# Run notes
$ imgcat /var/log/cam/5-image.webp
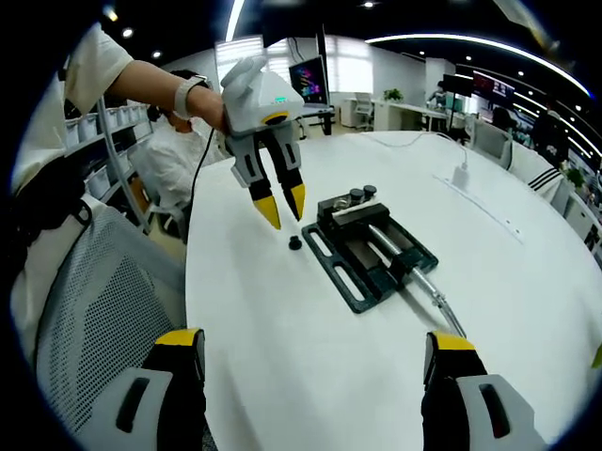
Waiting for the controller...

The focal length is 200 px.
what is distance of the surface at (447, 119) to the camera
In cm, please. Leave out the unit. 280.3
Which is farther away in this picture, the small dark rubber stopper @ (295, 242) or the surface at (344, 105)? surface at (344, 105)
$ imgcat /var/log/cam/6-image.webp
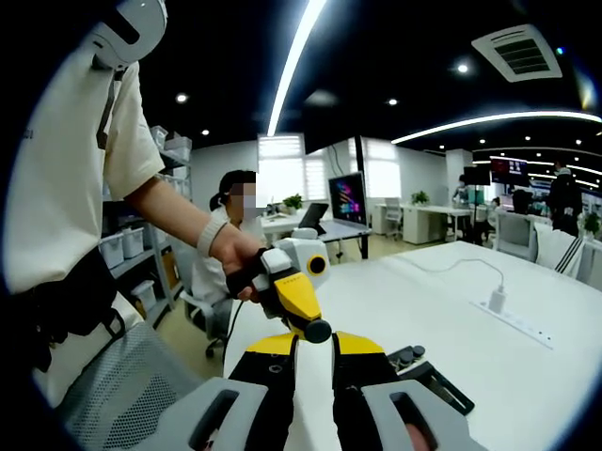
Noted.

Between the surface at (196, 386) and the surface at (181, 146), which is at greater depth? surface at (181, 146)
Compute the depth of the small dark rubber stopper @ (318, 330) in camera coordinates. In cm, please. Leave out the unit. 11.9
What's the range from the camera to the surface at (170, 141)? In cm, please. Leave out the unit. 209.7
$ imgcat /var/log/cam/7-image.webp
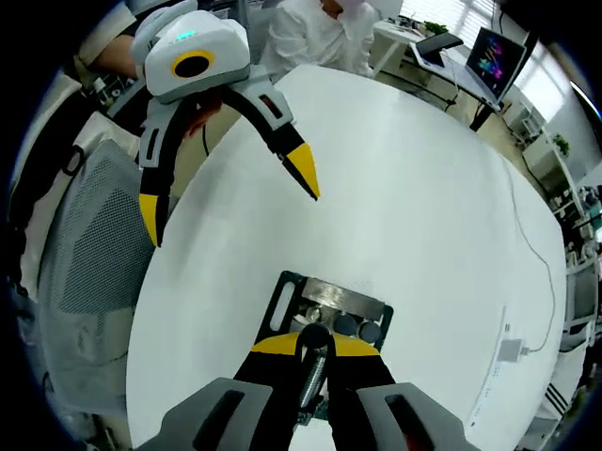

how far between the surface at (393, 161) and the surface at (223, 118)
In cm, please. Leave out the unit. 150.9
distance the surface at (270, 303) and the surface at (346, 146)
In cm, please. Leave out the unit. 24.9
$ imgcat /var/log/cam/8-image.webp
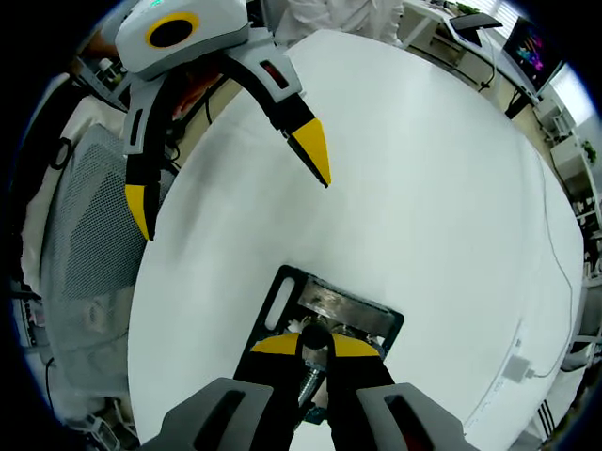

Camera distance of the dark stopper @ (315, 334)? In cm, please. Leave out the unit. 11.6
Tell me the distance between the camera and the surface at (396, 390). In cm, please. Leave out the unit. 4.8
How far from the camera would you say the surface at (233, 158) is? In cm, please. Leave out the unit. 21.2
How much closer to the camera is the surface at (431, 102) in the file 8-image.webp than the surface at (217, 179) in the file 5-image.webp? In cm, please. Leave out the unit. 25.8
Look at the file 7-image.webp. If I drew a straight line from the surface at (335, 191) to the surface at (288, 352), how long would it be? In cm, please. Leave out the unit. 21.5
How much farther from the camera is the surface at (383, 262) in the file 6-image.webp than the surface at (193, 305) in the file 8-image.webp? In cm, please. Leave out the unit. 55.5
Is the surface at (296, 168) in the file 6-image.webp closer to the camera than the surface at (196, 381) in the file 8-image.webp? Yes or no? no
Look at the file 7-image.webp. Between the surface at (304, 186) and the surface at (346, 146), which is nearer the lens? surface at (304, 186)
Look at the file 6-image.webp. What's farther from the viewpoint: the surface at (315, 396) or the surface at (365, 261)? surface at (365, 261)
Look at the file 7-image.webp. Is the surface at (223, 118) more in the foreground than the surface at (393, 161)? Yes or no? no
